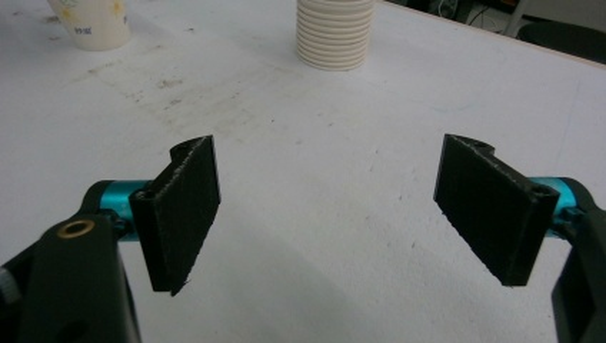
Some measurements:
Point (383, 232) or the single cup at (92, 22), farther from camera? The more distant is the single cup at (92, 22).
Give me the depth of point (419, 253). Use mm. The depth is 167 millimetres.
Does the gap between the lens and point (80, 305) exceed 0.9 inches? yes
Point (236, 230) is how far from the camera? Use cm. Somewhere near 17.2 centimetres.
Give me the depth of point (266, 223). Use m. It's roughly 0.176 metres from the lens.
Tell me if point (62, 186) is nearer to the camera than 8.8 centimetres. no
